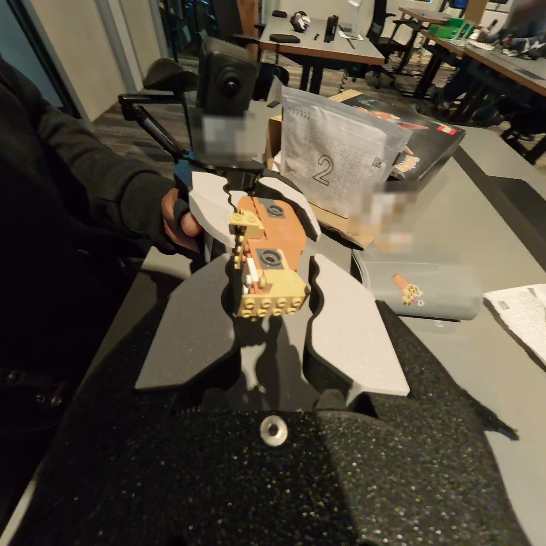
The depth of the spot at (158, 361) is 68 mm.
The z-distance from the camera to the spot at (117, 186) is 277 mm.
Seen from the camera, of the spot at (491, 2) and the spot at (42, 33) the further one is the spot at (491, 2).
